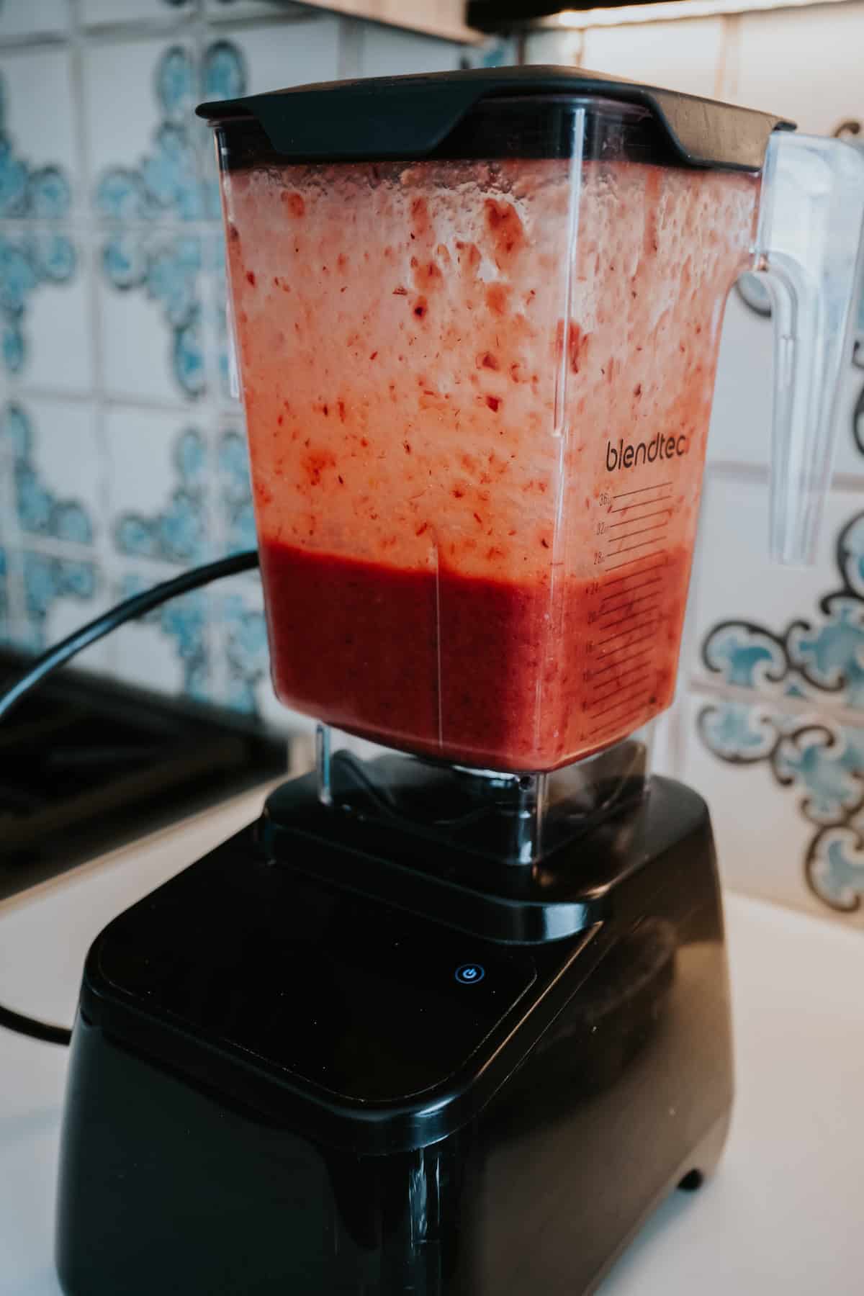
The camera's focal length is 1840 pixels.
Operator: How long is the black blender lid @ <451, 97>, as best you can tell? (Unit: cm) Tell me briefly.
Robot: 17.5 centimetres end to end.
